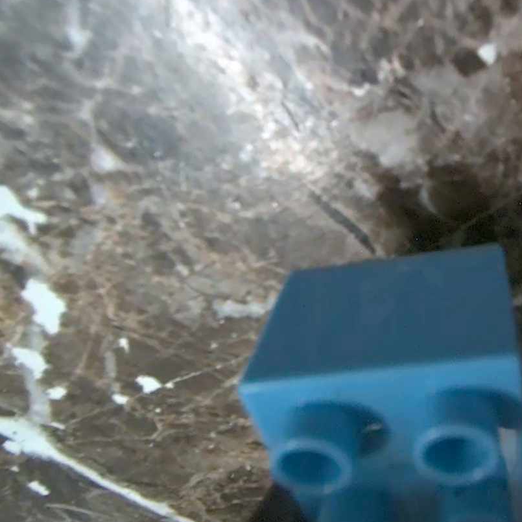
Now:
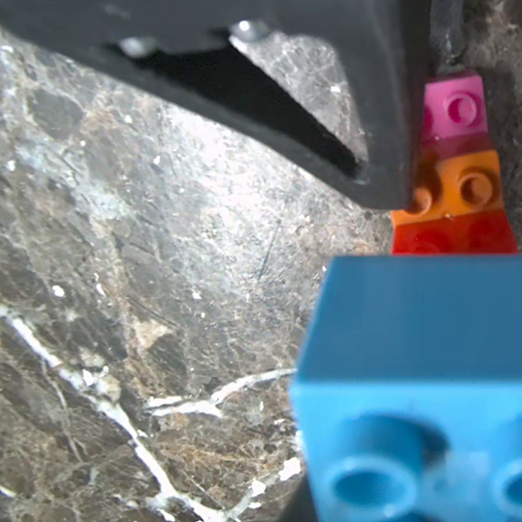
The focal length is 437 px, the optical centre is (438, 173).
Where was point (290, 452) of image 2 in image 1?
[13, 270]
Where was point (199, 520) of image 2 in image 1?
[6, 440]
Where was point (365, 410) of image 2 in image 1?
moved
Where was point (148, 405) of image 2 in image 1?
out of view
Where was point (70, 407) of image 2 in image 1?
out of view
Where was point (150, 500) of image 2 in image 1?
out of view
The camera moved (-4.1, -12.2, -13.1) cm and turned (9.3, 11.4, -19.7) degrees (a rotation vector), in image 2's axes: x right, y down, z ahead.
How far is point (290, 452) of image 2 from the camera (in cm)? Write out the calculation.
In image 1: (13, 270)
Lens distortion: small, but non-square pixels can throw off triangulation
Depth by eye ≈ 20.2 cm
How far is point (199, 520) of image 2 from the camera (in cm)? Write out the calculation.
In image 1: (6, 440)
Lens distortion: small, but non-square pixels can throw off triangulation
Depth by eye ≈ 21.5 cm
